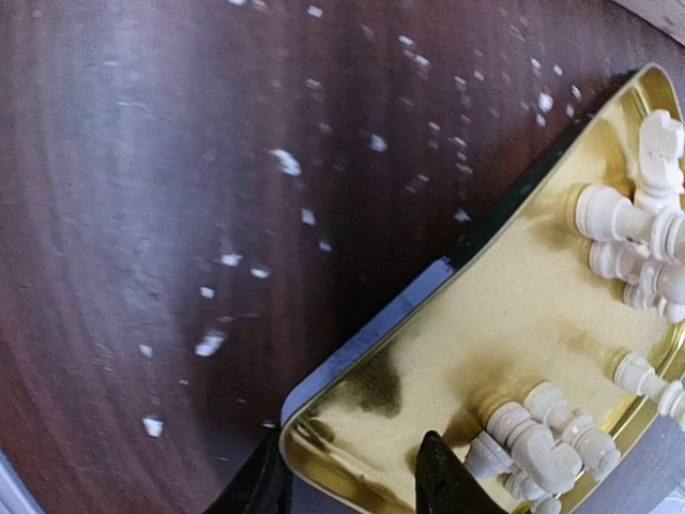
Which sits further from the lens, pixel x=222, y=254 or pixel x=380, y=494? -> Pixel x=380, y=494
Camera-to-pixel x=332, y=209 range? (Unit: centimeters) No need to be exact. -> 8 centimeters
How far is pixel x=482, y=232 from where the picture was taken? (Unit: centimeters) No need to be exact. -> 9 centimeters
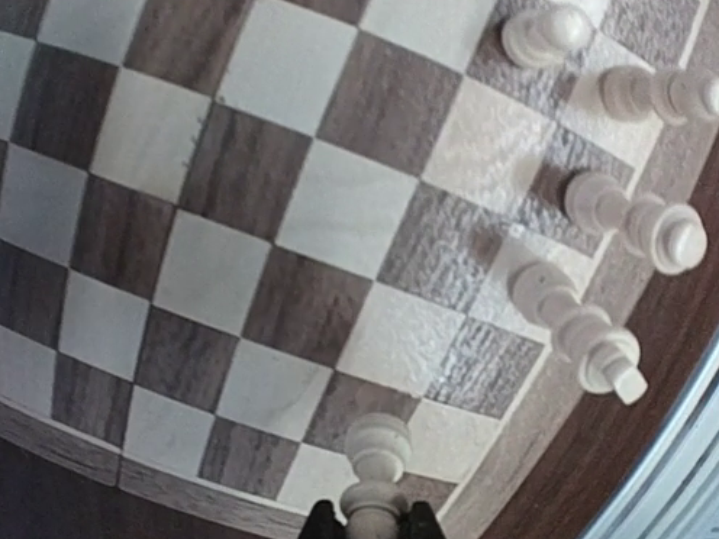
Which sits further from the lens, pixel x=218, y=318 or pixel x=103, y=516? -> Pixel x=103, y=516
Camera-to-pixel x=180, y=131 range? (Unit: centimeters) No need to be exact. -> 12 centimeters
How far is pixel x=294, y=465 from where the picture was taken? (Unit: centimeters) No need to be exact. -> 16 centimeters
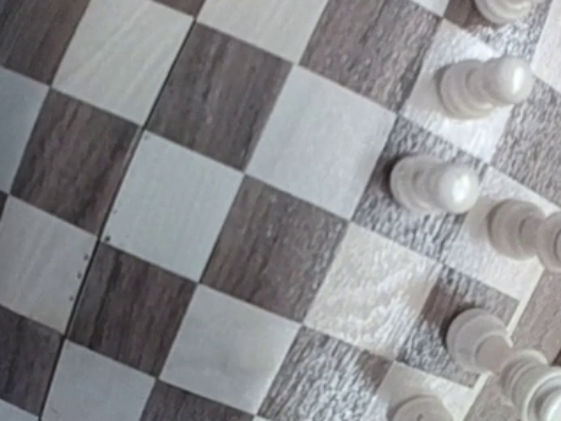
Camera-to-pixel x=417, y=62 range? (Unit: centimeters) No need to be exact. -> 12 centimeters
How far is pixel x=103, y=23 from where the picture was taken? (Unit: centimeters) No need to be exact. -> 11 centimeters
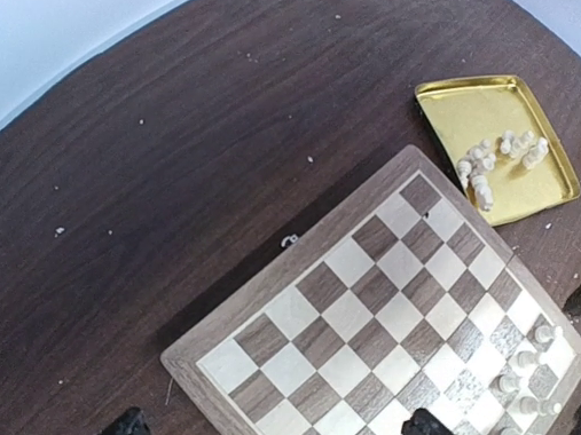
Camera-to-pixel x=72, y=275 range? (Unit: centimeters) No need to be exact. -> 31 centimeters
How far is pixel x=358, y=329 from where the picture was taken? (Unit: centimeters) No need to be exact. -> 28 centimeters
